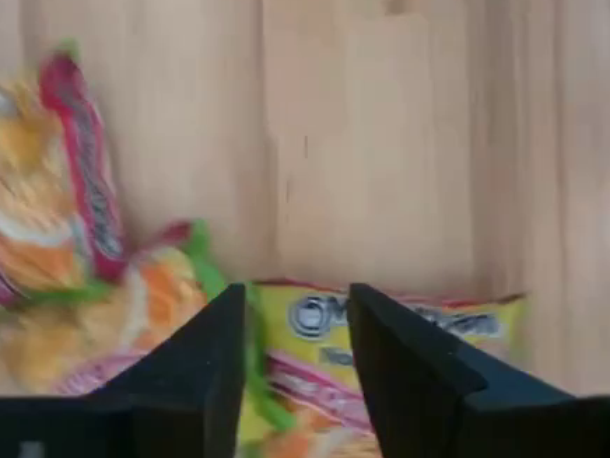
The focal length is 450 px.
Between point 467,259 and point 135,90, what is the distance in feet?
0.691

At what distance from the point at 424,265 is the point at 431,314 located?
32mm

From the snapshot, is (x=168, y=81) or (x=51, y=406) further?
(x=168, y=81)

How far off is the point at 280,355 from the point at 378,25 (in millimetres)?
186

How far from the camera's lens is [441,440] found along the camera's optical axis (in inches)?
2.67

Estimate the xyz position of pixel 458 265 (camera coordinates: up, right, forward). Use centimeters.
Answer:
(-2.0, 8.4, 26.3)

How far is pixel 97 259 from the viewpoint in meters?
0.226

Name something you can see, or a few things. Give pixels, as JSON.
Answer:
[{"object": "yellow-green Maruchan packet", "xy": [305, 349]}]

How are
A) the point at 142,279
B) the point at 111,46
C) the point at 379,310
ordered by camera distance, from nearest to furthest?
the point at 379,310 < the point at 142,279 < the point at 111,46

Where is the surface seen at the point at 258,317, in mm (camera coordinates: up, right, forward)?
(-45, -25, 236)

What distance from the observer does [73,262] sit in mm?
222

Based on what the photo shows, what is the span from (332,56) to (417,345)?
0.214 meters

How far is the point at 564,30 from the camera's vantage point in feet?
0.862

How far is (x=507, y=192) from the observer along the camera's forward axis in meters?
0.263

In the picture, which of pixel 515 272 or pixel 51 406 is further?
pixel 515 272

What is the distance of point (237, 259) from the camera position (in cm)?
25.6

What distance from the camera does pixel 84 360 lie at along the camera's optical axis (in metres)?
0.213

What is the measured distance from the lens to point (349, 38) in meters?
0.257
